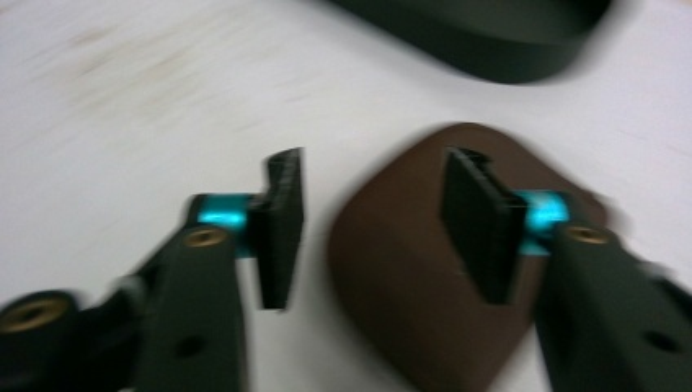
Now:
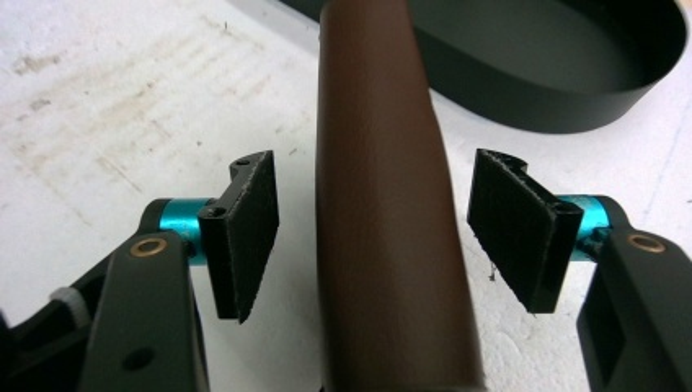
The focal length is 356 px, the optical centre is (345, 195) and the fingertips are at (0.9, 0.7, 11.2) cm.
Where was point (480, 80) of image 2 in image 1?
[462, 41]
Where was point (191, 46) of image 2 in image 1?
[216, 21]
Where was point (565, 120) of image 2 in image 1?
[530, 70]
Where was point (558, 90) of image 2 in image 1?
[523, 42]
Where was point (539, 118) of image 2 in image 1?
[511, 70]
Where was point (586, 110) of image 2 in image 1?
[546, 58]
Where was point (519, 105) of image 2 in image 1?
[493, 59]
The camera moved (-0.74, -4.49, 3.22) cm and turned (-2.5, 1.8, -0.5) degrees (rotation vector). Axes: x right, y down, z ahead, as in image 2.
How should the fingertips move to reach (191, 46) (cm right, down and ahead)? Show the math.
In image 1: (216, 21)
Lens distortion: small
Without the rotation = (216, 21) rotated by (2.5, -1.8, 0.5) degrees = (202, -2)
Shift in y = -2 - 46 = -48 px
Pixels from centre = -2 - 195 = -197 px
Depth = (focal length * move down - pixels from centre * move ahead) / shift = (356 * (-4.49) - (-197) * 3.22) / (-48) = (-1598.44 - (-634.34)) / (-48) = -964.1 / (-48) = 20.1 cm
Right of the camera = (x - centre x) * depth / focal length = (191 - 345) * 20.1 / 356 = -8.7 cm
Down from the camera = (y - centre y) * depth / focal length = (46 - 195) * 20.1 / 356 = -8.4 cm
From the fingertips = (right, down, depth) - fingertips = (-8.7, -8.4, 20.1) - (0.9, 0.7, 11.2) = (-9.6, -9.1, 8.9) cm
Between the fingers? no
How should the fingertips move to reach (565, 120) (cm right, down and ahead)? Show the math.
In image 1: (530, 70)
Lens distortion: small
Without the rotation = (530, 70) rotated by (2.5, -1.8, 0.5) degrees = (520, 56)
Shift in y = 56 - 120 = -64 px
Pixels from centre = 56 - 195 = -139 px
Depth = (focal length * move down - pixels from centre * move ahead) / shift = (356 * (-4.49) - (-139) * 3.22) / (-64) = (-1598.44 - (-447.58)) / (-64) = -1150.86 / (-64) = 18.0 cm
Right of the camera = (x - centre x) * depth / focal length = (565 - 345) * 18.0 / 356 = 11.1 cm
Down from the camera = (y - centre y) * depth / focal length = (120 - 195) * 18.0 / 356 = -3.8 cm
From the fingertips = (right, down, depth) - fingertips = (11.1, -3.8, 18.0) - (0.9, 0.7, 11.2) = (10.2, -4.5, 6.8) cm
Between the fingers? no
